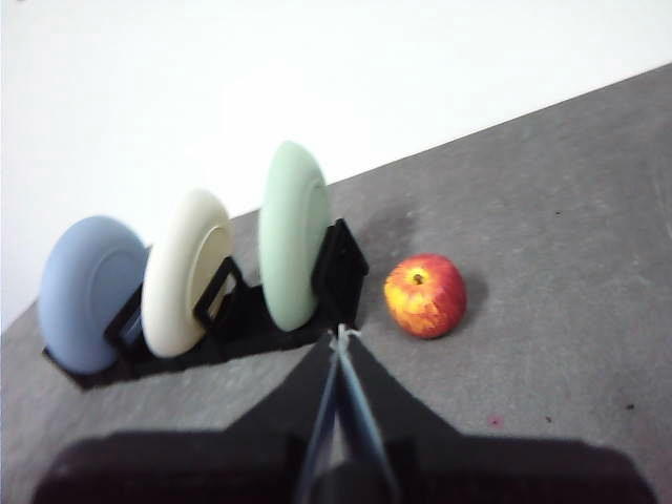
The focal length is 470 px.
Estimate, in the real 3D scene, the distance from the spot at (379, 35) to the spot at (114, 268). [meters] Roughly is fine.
0.48 m
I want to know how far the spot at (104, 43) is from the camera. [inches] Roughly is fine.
29 in
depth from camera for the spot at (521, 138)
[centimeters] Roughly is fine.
66 cm
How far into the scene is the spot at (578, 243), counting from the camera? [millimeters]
455 mm
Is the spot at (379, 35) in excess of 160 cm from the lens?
no
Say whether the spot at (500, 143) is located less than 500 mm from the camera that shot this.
no
